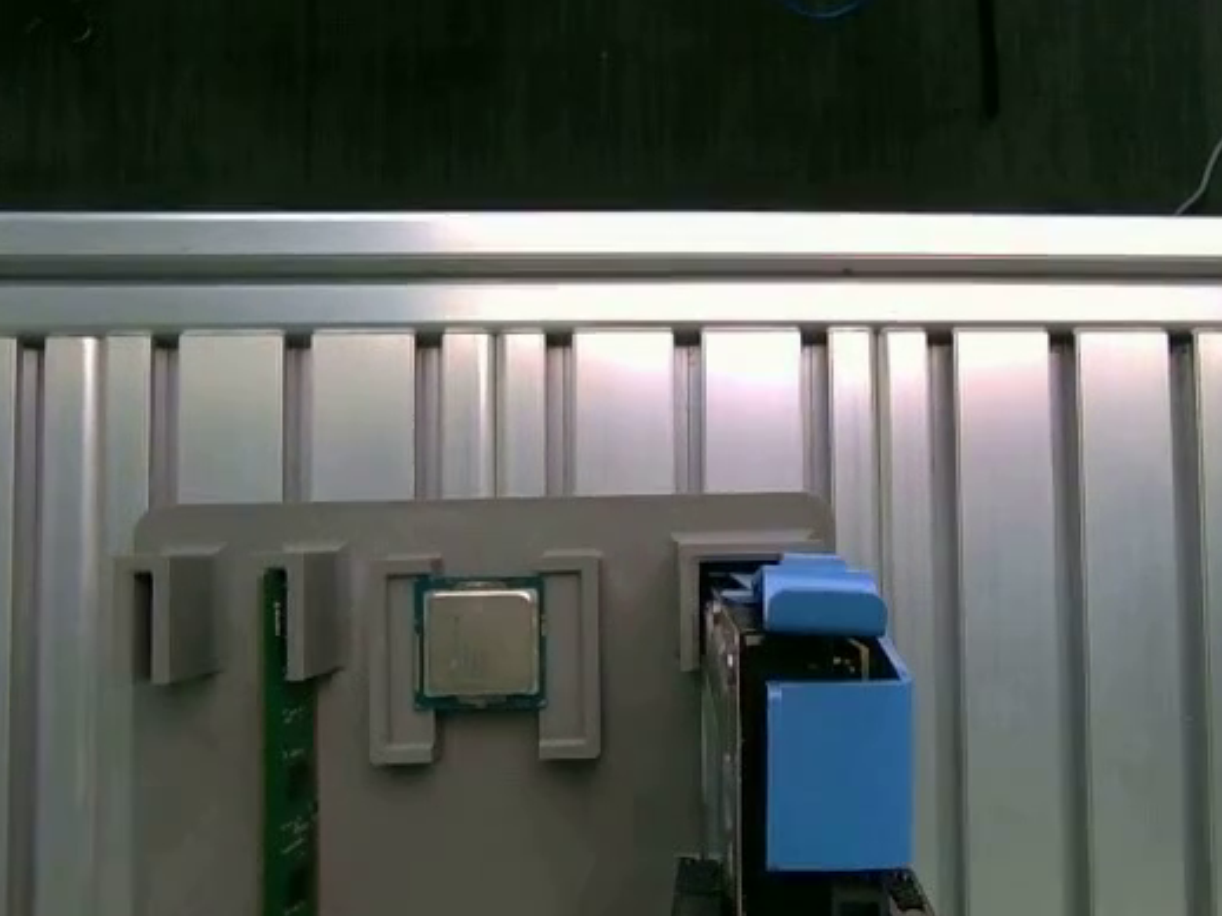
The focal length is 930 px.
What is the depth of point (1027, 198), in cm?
112.7
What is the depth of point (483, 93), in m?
1.088
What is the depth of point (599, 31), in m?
1.105
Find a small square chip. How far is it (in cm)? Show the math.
Pixel: (476, 625)
Endpoints: (480, 580), (480, 707)
Size in pixels = 707 - 580 = 127 px
True size ≈ 3.6 cm
Distance = focal length · true size / size in pixels = 930 · 3.6 / 127 = 26.4 cm
